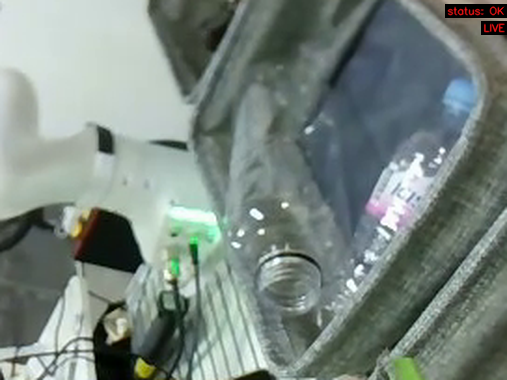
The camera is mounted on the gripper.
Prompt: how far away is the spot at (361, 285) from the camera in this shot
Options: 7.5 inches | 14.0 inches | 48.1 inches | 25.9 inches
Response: 14.0 inches

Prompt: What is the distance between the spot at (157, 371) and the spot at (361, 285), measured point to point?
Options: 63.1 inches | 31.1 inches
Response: 31.1 inches

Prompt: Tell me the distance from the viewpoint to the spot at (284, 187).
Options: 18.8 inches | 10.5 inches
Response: 18.8 inches

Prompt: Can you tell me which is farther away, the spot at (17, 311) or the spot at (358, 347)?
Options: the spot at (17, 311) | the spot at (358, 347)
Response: the spot at (17, 311)

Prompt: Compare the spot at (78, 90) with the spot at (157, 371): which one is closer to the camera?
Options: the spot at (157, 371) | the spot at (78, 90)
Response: the spot at (157, 371)

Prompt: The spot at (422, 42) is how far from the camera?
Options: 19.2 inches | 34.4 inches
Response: 19.2 inches

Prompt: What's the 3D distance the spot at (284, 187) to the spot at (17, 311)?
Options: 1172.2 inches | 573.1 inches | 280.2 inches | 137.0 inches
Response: 137.0 inches

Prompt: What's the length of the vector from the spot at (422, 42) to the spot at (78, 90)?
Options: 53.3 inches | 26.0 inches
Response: 53.3 inches

